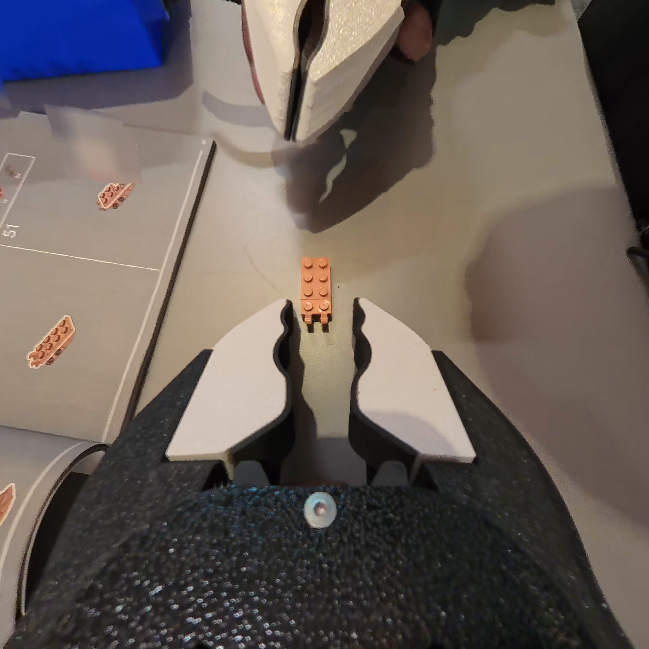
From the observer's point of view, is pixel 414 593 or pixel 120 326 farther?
pixel 120 326

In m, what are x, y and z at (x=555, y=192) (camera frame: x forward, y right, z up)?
(0.171, 0.146, 0.083)

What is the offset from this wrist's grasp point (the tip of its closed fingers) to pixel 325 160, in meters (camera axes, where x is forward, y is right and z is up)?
(0.032, 0.002, 0.095)

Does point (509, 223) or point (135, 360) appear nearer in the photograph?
point (135, 360)

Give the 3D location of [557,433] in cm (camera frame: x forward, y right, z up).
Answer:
(13.8, 11.8, -5.5)

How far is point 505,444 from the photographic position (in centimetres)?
6.4

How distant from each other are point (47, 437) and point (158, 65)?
23.9 centimetres

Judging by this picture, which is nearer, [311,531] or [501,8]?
[311,531]

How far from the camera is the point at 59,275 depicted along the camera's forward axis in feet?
0.491

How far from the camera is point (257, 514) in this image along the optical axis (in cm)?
4.8

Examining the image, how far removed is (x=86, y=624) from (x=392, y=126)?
0.239 meters

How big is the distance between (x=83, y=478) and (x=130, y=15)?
25.6 cm

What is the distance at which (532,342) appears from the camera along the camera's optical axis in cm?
14.9

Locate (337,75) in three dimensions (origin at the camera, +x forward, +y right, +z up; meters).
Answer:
(0.103, 0.005, 0.094)

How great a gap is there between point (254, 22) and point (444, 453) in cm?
15.4

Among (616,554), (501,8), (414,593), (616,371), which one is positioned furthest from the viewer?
(501,8)

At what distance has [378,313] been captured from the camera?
0.113 m

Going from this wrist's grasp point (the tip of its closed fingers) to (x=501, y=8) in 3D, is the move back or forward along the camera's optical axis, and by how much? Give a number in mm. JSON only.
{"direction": "forward", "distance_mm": 66}

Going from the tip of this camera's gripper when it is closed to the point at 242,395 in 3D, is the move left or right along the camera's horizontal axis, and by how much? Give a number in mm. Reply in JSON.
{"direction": "left", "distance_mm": 22}

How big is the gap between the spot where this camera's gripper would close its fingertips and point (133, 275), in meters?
0.107

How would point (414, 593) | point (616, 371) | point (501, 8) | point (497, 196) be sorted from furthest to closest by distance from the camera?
1. point (501, 8)
2. point (497, 196)
3. point (616, 371)
4. point (414, 593)

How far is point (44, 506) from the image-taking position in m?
0.098

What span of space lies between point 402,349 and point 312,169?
0.452 feet

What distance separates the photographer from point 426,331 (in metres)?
0.150

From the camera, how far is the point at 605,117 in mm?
185

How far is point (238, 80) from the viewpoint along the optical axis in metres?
0.189

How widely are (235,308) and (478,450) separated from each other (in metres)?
0.128
